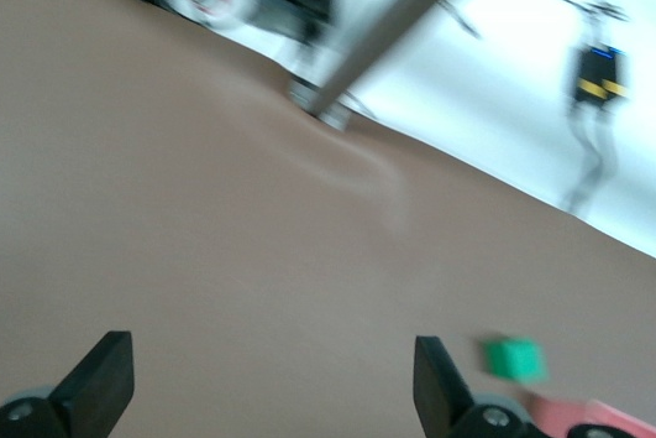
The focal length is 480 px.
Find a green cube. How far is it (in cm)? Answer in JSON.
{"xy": [515, 360], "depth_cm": 65.5}
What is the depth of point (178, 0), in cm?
66.9
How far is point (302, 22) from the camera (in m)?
0.707
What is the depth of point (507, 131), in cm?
80.5
